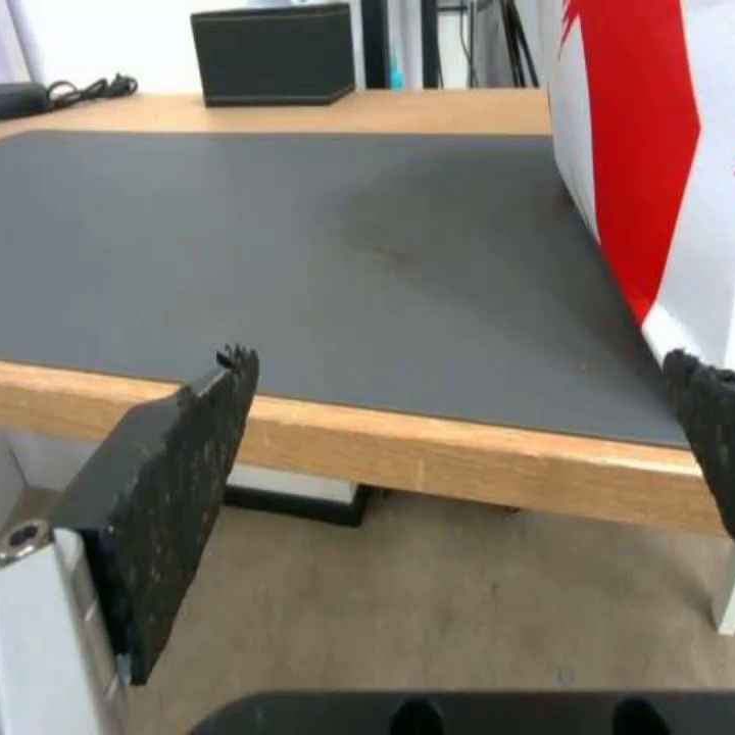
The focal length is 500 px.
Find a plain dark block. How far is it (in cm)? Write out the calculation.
Pixel: (270, 54)
Opposite edges: (198, 62), (352, 52)
Apparent size = √((352 - 198)² + (62 - 52)²) = 154 px
True size ≈ 22.5 cm
Depth = focal length · true size / apparent size = 500 · 22.5 / 154 = 73.1 cm
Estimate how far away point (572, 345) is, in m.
0.261
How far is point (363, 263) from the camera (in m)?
0.344
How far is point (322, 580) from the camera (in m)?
1.141
